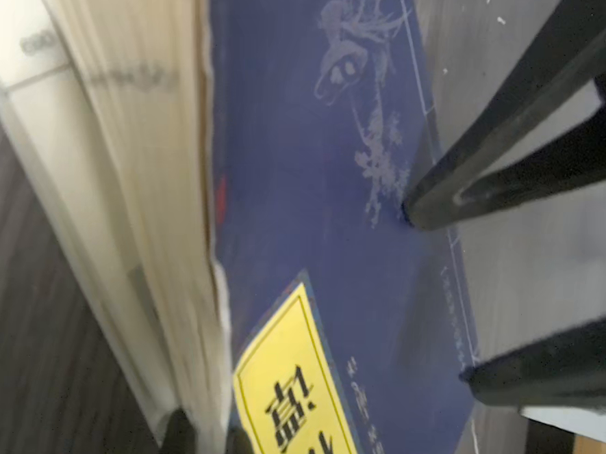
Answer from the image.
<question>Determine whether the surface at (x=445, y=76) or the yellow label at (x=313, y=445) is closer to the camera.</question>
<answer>The yellow label at (x=313, y=445).</answer>
